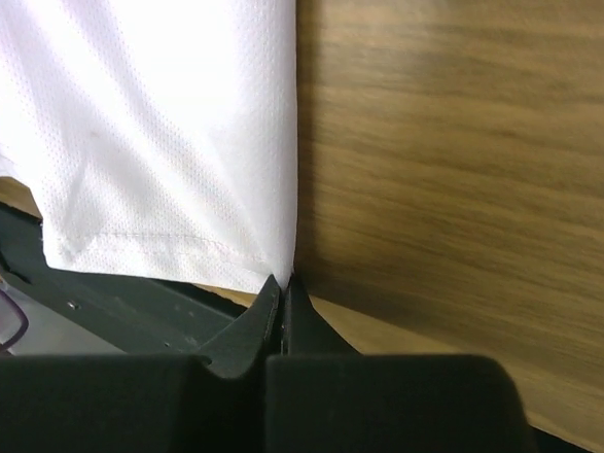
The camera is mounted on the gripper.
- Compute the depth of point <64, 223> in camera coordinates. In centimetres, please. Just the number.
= 17.3
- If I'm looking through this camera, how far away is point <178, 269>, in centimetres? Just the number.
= 16.5
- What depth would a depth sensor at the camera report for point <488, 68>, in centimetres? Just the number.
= 7.6
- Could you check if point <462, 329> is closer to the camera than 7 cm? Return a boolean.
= false
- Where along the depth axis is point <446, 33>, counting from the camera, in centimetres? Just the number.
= 7.6
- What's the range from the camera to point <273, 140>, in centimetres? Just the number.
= 10.6
